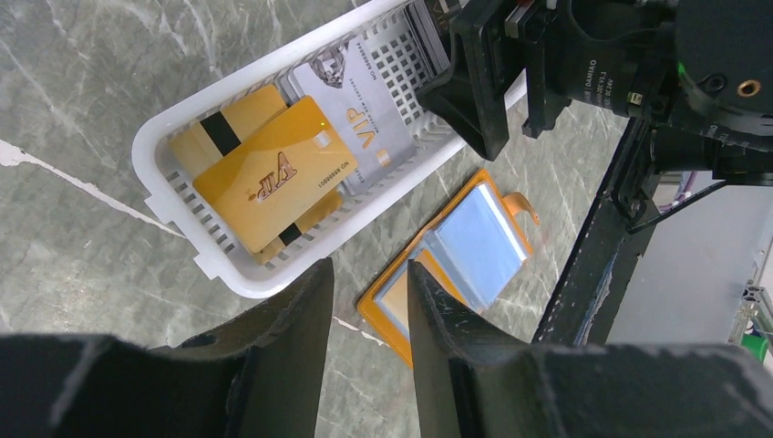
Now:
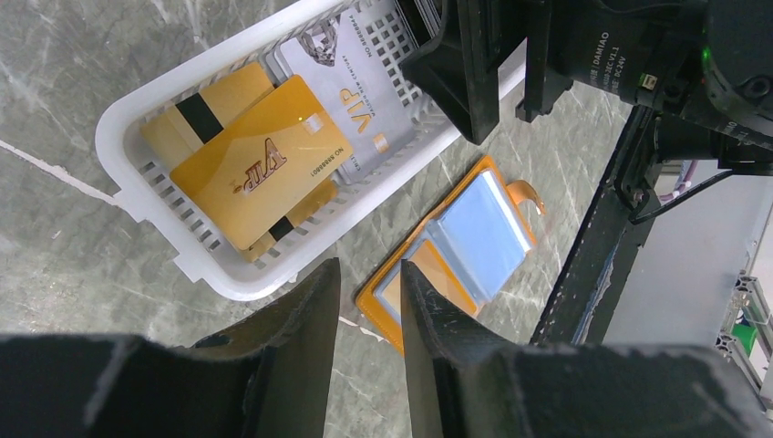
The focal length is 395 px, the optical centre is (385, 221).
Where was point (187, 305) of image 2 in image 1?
[201, 308]
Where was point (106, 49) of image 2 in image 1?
[133, 80]
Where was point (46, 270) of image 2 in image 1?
[77, 276]
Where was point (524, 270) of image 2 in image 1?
[521, 278]
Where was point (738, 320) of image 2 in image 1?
[748, 331]
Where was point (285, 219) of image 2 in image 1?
[294, 226]
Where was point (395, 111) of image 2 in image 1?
[397, 129]
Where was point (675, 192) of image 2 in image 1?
[675, 202]
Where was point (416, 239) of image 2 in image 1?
[414, 248]
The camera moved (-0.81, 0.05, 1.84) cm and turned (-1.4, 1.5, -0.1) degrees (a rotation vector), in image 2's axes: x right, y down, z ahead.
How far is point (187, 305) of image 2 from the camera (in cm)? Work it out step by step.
In image 1: (201, 308)
Lens distortion: small
With the camera's turn undone = (201, 308) rotated by (1.4, -1.5, 0.1) degrees = (189, 299)
Shift in y = 299 - 305 = -6 px, too small to triangulate
Depth by eye ≈ 21.5 cm
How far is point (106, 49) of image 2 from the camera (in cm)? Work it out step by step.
In image 1: (133, 80)
Lens distortion: small
With the camera's turn undone = (133, 80) rotated by (1.4, -1.5, 0.1) degrees = (116, 66)
Shift in y = 66 - 49 = 17 px
Pixels from centre = 66 - 221 = -155 px
Depth = (focal length × move down - pixels from centre × move ahead) / shift = (395 × 0.05 - (-155) × 1.84) / 17 = (19.75 - (-285.2)) / 17 = 304.95 / 17 = 17.9 cm
